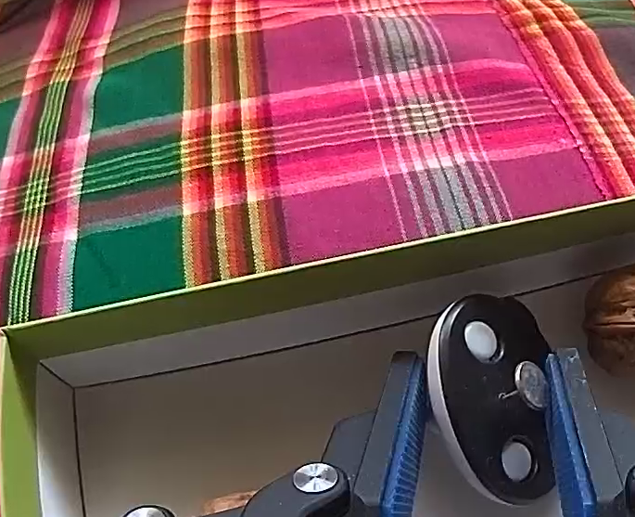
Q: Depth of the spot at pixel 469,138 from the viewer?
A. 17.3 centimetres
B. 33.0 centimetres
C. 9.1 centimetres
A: A
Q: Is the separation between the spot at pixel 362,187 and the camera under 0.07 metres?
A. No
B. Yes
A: A
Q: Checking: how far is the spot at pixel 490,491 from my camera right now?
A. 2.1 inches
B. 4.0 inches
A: B
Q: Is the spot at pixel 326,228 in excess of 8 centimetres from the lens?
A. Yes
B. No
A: A
